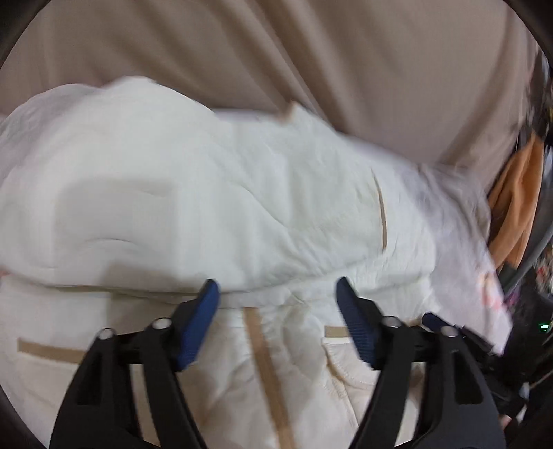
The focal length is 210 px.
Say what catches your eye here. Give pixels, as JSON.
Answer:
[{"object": "orange cloth", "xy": [518, 207]}]

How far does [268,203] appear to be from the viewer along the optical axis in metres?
0.226

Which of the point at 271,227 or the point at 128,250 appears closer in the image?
the point at 128,250

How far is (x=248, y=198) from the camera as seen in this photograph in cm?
22.0

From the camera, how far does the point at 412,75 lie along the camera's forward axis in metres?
0.291

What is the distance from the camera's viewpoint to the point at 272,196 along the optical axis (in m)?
0.232

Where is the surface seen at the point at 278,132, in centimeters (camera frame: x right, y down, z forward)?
(0.4, -13.9, 29.7)

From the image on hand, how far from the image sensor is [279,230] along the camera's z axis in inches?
8.44

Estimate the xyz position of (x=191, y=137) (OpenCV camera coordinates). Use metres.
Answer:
(-0.107, -0.110, 0.239)

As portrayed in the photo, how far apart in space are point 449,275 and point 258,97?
1.628ft

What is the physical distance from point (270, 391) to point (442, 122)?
26.45 inches

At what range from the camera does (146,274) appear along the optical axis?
5.62 inches

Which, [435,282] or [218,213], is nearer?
[218,213]

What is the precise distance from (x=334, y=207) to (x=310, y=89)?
0.244 metres

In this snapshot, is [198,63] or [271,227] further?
[198,63]

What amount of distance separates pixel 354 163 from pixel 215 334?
0.978 ft

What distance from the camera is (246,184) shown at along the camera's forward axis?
228mm

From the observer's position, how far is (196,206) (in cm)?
19.3
